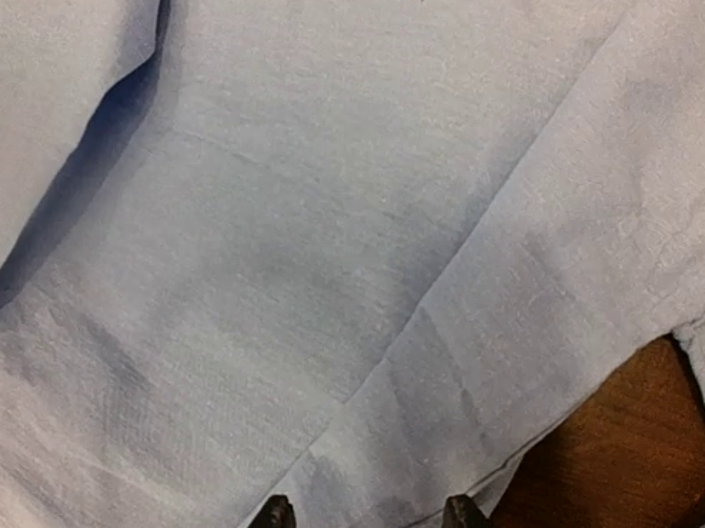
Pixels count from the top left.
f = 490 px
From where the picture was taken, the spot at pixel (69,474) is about 136 mm away.
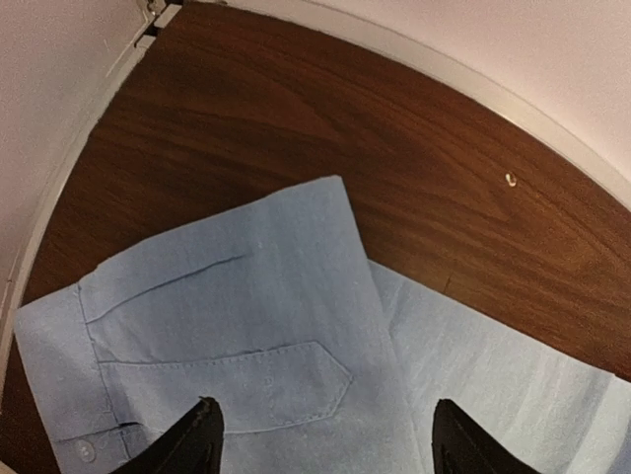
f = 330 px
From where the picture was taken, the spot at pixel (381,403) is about 126 mm away.
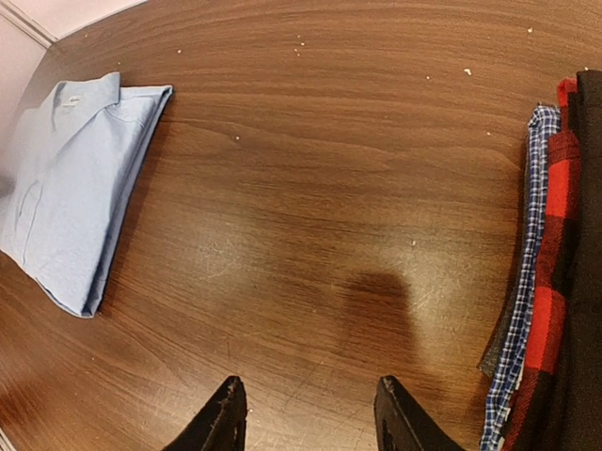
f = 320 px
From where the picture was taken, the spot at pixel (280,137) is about 223 mm away.
